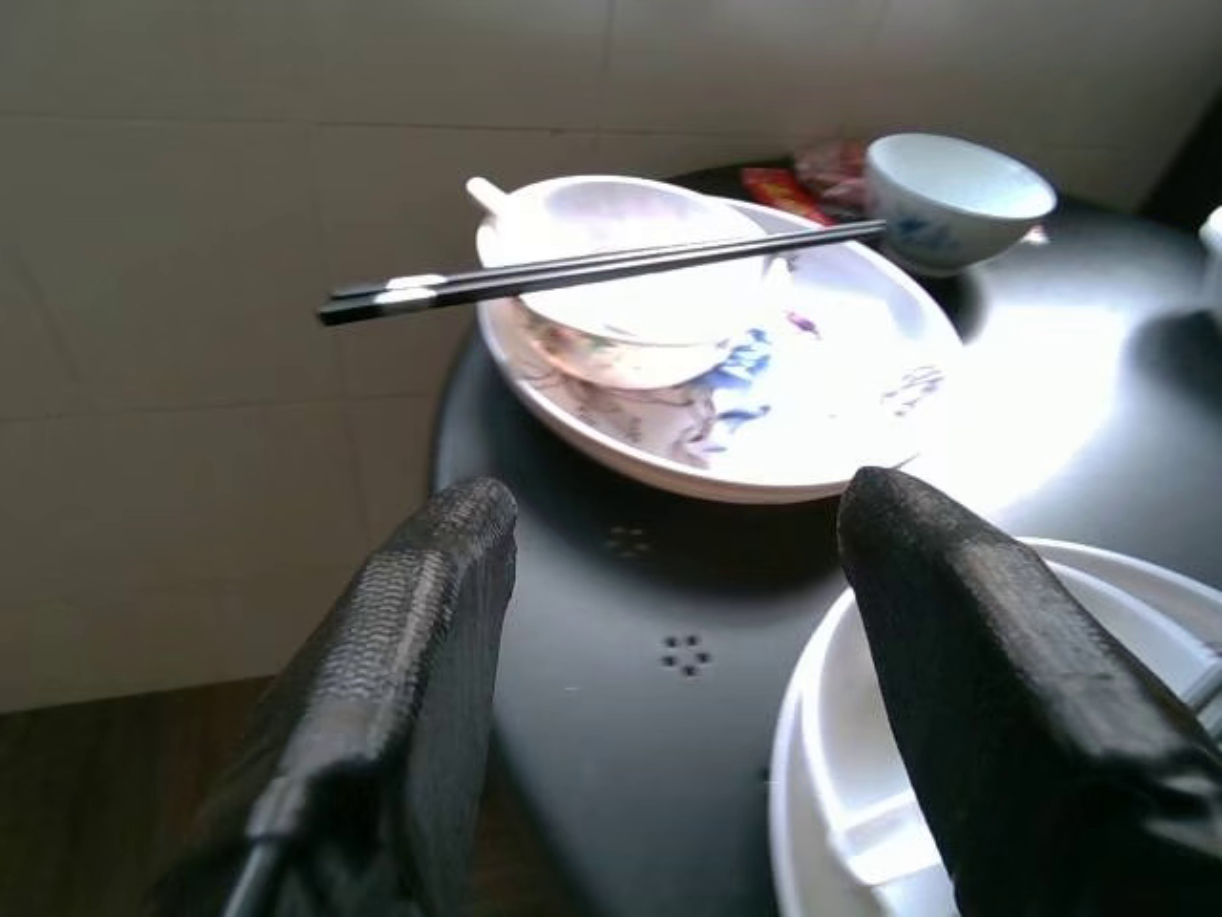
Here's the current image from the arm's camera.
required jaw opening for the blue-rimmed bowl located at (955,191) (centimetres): 10
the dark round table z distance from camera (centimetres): 26
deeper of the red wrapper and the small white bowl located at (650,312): red wrapper
